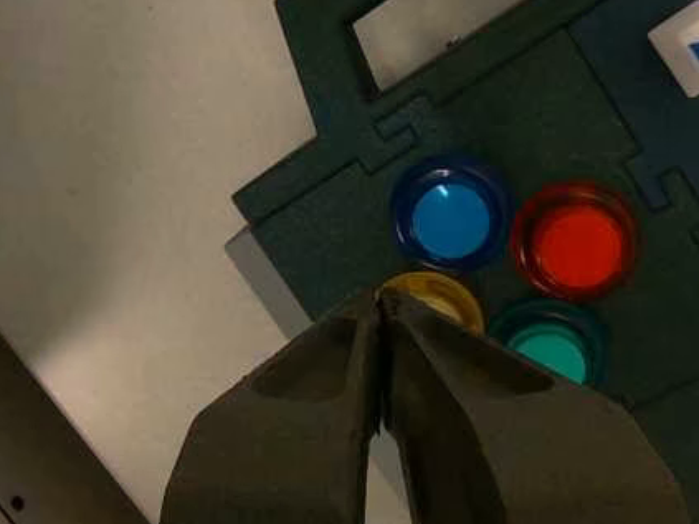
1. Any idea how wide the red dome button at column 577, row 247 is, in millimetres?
My estimate is 31 mm.
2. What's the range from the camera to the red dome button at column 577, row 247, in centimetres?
The camera is 17.7 cm from the red dome button at column 577, row 247.
